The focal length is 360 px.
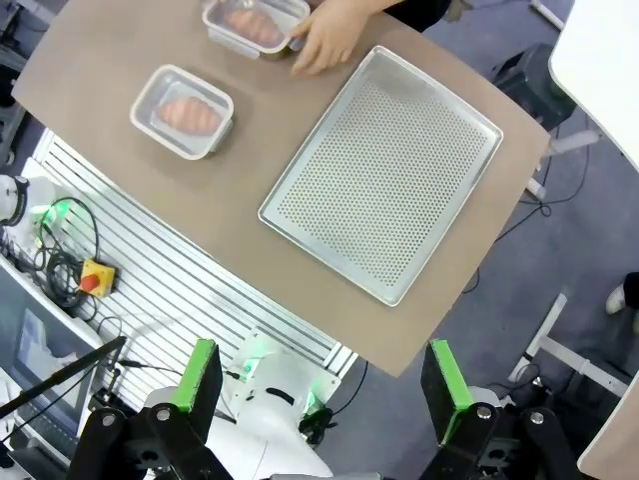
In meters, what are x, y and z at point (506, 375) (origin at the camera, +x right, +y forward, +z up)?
(0.936, 1.572, -0.644)

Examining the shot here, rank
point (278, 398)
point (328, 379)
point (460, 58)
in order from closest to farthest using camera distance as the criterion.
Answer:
point (278, 398) < point (328, 379) < point (460, 58)

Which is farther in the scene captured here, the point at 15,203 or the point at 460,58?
the point at 460,58

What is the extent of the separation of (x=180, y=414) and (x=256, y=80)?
66.4cm

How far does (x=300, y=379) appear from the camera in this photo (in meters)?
0.74

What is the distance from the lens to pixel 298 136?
645 mm

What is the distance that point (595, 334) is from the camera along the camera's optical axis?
155.1 cm

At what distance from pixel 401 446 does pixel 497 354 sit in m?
0.66

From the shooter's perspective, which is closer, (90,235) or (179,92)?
(179,92)

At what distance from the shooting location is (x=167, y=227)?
80.0cm

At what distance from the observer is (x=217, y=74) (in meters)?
0.64

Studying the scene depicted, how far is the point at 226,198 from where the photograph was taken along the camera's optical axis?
0.66 metres

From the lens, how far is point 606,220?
1501mm

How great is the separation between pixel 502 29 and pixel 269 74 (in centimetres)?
153.3

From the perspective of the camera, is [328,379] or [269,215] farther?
[328,379]

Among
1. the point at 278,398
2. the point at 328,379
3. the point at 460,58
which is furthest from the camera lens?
the point at 460,58

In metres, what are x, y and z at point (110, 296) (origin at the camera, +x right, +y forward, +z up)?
(-0.538, 0.814, -0.127)

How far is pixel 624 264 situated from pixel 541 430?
2197mm

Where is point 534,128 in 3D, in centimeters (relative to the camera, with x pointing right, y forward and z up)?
(44.6, 63.2, 24.6)

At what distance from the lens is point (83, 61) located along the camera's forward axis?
639 millimetres

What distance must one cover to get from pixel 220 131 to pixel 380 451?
5.465 feet

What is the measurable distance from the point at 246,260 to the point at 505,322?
55.20 inches

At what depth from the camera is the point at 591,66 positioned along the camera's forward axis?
2.018 feet
